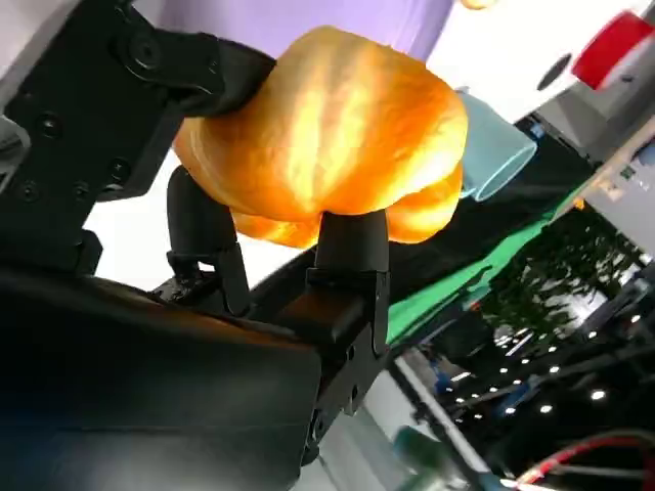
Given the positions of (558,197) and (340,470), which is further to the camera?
(340,470)

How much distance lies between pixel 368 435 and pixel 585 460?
13.344 feet

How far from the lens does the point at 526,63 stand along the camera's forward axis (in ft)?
1.553

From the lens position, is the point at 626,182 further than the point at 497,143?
Yes

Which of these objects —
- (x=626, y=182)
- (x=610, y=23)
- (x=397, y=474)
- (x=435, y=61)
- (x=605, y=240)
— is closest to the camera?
(x=435, y=61)

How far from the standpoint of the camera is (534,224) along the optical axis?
98.9 cm

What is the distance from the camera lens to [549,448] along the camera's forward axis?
432.9 cm

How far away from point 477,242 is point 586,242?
3.340 metres

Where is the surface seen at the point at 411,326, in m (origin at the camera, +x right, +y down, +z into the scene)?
(0.231, 0.212, 1.099)

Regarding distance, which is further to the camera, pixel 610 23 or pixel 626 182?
pixel 626 182

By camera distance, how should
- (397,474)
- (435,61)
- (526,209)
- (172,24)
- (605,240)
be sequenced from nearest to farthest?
(172,24), (435,61), (526,209), (397,474), (605,240)

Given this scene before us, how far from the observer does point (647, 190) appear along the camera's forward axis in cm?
205.3

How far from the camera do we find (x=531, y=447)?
14.447 ft

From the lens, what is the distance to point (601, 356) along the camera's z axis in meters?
4.221

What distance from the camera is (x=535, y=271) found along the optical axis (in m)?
3.782

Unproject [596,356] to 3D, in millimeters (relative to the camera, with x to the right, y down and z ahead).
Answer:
(2868, 1145, 4240)

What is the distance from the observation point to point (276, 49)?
0.775 ft

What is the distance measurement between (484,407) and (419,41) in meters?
4.764

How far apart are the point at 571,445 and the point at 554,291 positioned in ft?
5.971

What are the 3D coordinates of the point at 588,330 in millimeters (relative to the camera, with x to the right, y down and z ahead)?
(2685, 838, 4081)

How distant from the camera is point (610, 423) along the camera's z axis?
413.3cm

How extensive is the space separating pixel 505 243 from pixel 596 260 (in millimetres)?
3316

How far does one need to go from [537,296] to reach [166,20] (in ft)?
13.911
